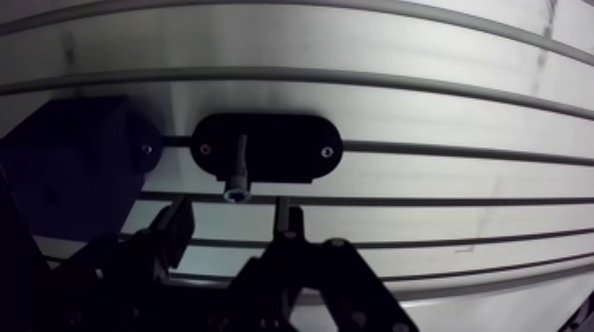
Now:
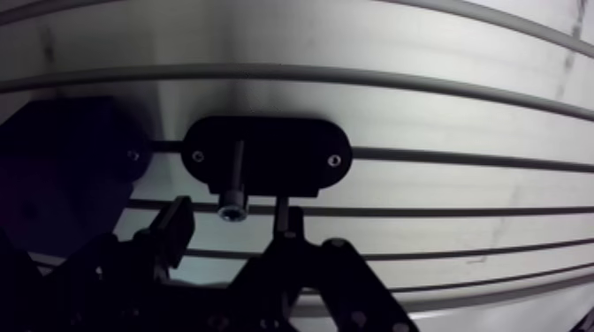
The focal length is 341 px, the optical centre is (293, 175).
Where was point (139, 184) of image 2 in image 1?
[150, 177]
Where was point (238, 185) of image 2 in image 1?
[242, 172]
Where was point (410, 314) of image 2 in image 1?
[404, 307]
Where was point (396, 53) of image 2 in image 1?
[381, 56]
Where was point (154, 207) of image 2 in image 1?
[164, 199]
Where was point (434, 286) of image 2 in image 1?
[425, 275]
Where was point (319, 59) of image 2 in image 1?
[313, 62]
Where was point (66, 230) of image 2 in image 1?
[86, 215]
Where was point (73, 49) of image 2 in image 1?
[92, 52]
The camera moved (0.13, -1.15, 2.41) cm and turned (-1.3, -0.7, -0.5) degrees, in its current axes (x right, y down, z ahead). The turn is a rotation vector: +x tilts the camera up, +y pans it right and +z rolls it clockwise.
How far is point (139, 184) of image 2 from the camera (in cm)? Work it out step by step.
In image 1: (150, 177)
Lens distortion: too large to triangulate
Depth by eye ≈ 22.5 cm
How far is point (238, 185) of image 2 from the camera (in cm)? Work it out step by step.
In image 1: (242, 172)
Lens distortion: small
Corrected for the turn = (242, 172) rotated by (1.3, 0.7, 0.5) degrees = (246, 164)
Disparity in y = 164 - 185 = -21 px
Pixels from centre = 164 - 175 = -11 px
Depth = (focal length · move down - pixels from centre · move ahead) / disparity = (341 · (-1.15) - (-11) · 2.41) / (-21) = (-392.15 - (-26.51)) / (-21) = -365.64 / (-21) = 17.4 cm
